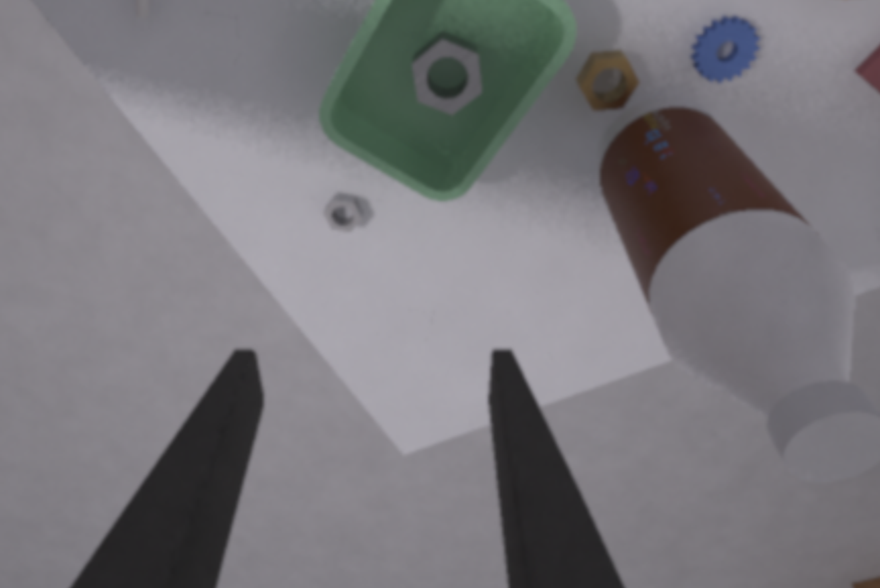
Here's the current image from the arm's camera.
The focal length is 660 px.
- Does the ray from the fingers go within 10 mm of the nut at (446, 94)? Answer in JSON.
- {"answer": false}
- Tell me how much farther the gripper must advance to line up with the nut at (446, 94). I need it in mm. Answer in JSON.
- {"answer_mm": 230}
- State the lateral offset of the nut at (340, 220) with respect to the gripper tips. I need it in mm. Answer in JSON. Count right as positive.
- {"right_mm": -39}
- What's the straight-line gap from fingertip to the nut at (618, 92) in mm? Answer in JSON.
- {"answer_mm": 256}
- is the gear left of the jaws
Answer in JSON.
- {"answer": false}
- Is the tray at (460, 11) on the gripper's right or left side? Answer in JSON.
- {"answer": "right"}
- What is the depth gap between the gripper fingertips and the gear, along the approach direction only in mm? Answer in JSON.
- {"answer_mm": 231}
